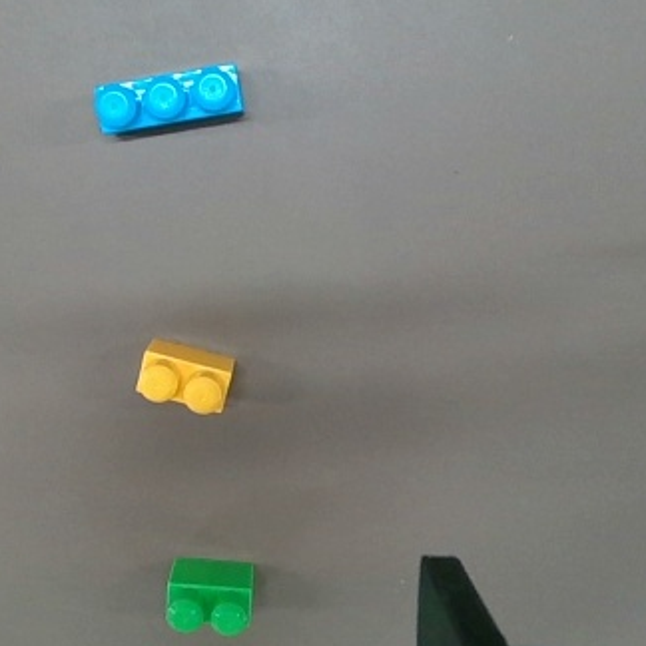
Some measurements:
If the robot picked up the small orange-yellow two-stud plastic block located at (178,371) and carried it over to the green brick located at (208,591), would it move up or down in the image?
down

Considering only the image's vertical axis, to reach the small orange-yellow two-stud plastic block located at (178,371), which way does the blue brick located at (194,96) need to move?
down

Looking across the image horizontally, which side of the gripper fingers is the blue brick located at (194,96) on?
left

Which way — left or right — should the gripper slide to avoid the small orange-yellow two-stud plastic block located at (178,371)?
right

